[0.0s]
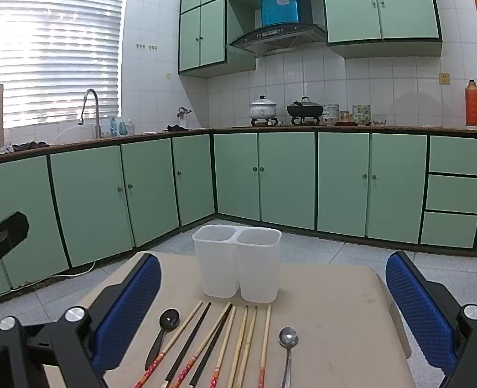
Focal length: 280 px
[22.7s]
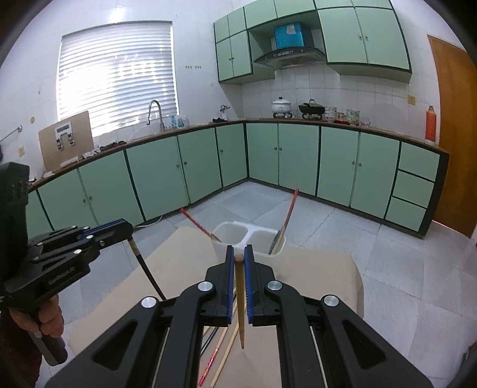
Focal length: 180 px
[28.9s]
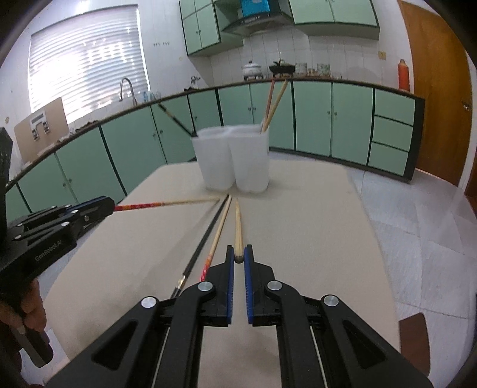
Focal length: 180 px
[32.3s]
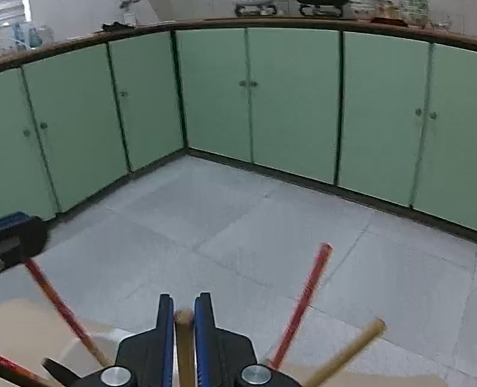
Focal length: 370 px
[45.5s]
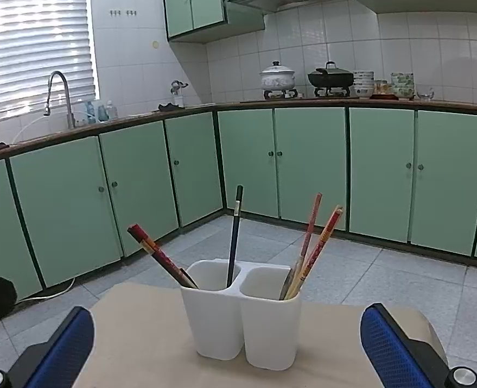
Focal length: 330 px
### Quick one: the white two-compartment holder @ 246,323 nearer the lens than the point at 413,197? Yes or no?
Yes.

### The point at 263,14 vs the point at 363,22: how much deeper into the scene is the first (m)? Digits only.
0.434

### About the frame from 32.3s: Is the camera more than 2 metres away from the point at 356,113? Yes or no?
No.

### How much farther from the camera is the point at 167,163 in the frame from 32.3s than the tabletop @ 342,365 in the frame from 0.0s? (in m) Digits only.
1.766

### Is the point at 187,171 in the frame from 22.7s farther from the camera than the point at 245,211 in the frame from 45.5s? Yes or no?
No.

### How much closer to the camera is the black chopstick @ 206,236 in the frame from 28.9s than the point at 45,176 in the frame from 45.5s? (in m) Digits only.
1.093

